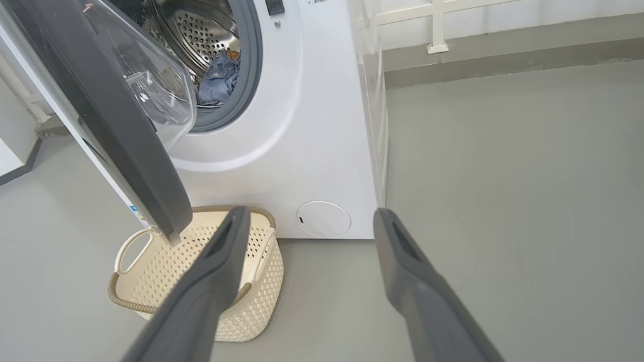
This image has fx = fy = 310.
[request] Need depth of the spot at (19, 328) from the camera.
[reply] 644 millimeters
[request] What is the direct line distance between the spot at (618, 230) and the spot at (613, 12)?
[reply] 937 millimeters
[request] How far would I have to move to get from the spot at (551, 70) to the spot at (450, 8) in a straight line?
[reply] 382 millimeters
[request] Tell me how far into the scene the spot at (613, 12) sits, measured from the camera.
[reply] 1010 millimeters
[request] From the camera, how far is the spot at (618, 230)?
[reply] 522 millimeters
